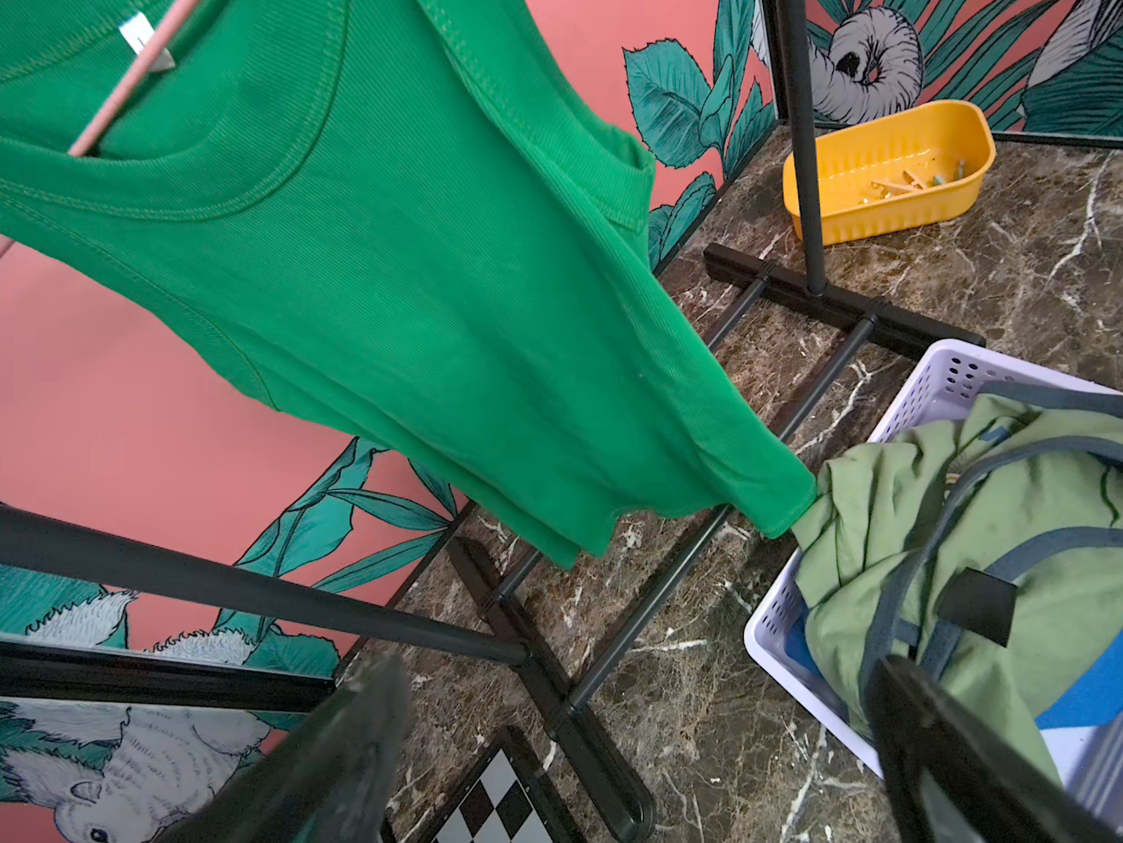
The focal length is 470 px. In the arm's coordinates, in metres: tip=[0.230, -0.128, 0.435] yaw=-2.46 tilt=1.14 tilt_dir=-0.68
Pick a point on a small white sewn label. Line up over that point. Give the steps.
Small white sewn label: at (138, 35)
Going straight down, the gripper lands at: (832, 749)
Gap right in the picture: about -0.167 m
Gap up in the picture: about 0.212 m
Picture right, in the arm's axes = (cos(yaw), sin(yaw)) = (cos(-2.46), sin(-2.46)) = (-0.777, -0.630)
Picture up, in the arm's axes = (-sin(yaw), cos(yaw)) = (0.630, -0.777)
Move = gap right * picture right + gap up * picture up = -0.167 * (-0.777, -0.630) + 0.212 * (0.630, -0.777) = (0.263, -0.060) m
New position = tip + move = (0.230, -0.128) + (0.263, -0.060) = (0.493, -0.188) m
Distance to move = sqrt(0.263^2 + (-0.060)^2) = 0.270 m
Lined up to begin with (within 0.02 m)? 0.270 >= 0.02, so no
